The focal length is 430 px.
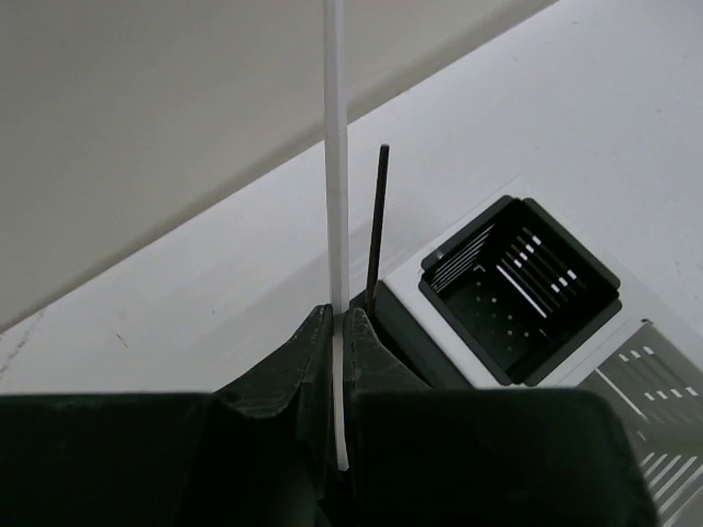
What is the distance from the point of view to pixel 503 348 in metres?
0.319

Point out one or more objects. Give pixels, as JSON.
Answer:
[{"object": "thin white stick", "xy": [337, 165]}, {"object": "black chopstick", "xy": [377, 220]}]

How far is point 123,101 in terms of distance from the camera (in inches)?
10.67

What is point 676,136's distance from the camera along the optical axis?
411 millimetres

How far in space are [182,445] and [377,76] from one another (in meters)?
0.435

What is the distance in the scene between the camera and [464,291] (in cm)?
33.6

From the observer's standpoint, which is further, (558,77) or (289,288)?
(558,77)

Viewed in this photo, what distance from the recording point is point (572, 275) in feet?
0.806

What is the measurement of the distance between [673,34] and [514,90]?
0.193m

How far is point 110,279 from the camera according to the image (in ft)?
1.236

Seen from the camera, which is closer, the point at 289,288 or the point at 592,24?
the point at 289,288

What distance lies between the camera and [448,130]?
422mm

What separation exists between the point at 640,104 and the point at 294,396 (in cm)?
49.7

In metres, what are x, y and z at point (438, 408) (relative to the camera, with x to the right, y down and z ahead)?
(0.006, 0.011, 0.033)

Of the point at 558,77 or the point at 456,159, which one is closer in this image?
the point at 456,159

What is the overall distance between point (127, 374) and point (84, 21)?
25.2 cm

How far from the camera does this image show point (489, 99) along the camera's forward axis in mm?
434

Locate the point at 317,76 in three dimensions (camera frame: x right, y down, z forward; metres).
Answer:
(-0.031, -0.165, 0.364)
